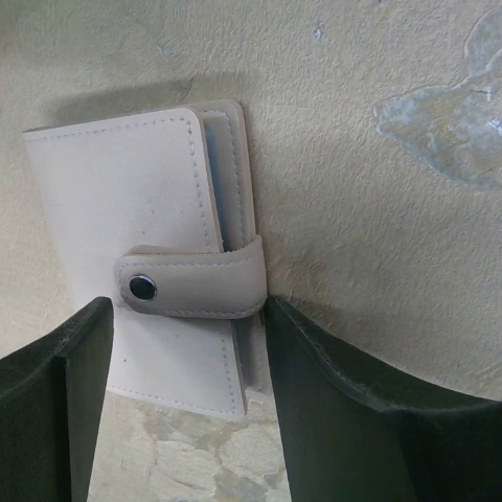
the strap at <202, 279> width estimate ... 22 millimeters
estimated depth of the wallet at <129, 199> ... 152 millimeters
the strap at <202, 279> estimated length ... 50 millimeters
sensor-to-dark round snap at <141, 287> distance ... 150 millimeters
